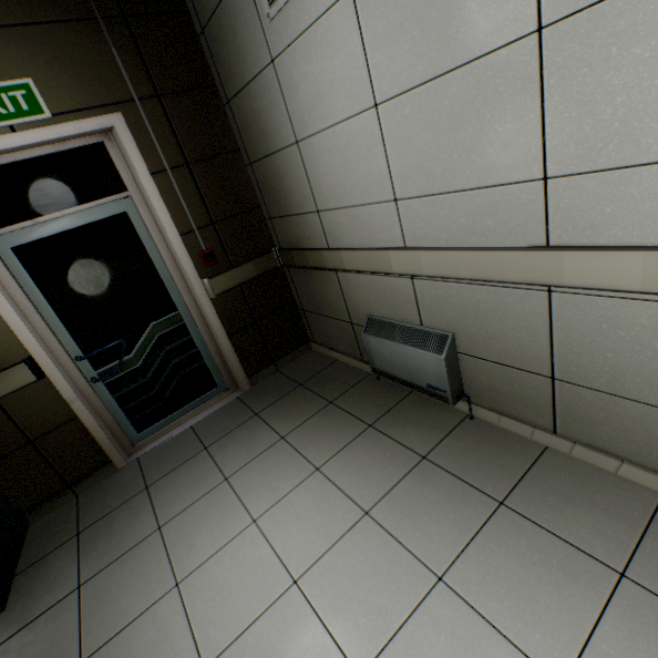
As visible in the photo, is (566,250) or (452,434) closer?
(566,250)

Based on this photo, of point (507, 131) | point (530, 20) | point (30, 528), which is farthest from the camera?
point (30, 528)

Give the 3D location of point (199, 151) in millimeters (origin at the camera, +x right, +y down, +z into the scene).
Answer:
(-1089, -1498, 2995)

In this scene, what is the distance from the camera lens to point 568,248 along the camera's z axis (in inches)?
56.4

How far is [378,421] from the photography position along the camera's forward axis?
2.63m

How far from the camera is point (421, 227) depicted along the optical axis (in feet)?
6.61

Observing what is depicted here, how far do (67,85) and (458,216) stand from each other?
9.08 feet

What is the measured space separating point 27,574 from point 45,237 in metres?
2.34

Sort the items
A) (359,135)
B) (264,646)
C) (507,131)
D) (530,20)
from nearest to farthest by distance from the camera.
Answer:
(530,20), (507,131), (264,646), (359,135)

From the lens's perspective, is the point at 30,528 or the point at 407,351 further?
the point at 30,528

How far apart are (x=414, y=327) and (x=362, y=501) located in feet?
3.76

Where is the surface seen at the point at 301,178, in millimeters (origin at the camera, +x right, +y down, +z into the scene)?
(-204, -1128, 2675)

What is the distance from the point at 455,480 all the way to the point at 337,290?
5.58 ft

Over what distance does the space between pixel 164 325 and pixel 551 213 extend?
3.01m

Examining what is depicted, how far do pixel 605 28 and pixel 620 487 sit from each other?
1.88 meters

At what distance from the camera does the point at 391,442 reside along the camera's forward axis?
240 cm

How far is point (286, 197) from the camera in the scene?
9.74 feet

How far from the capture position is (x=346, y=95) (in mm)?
1989

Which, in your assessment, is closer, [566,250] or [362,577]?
[566,250]

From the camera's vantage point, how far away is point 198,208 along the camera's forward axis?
3.07 m

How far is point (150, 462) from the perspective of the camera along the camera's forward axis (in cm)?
302

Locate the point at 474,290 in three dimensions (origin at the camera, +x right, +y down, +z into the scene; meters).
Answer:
(0.79, -0.21, 1.94)

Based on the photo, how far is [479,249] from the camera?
1746mm
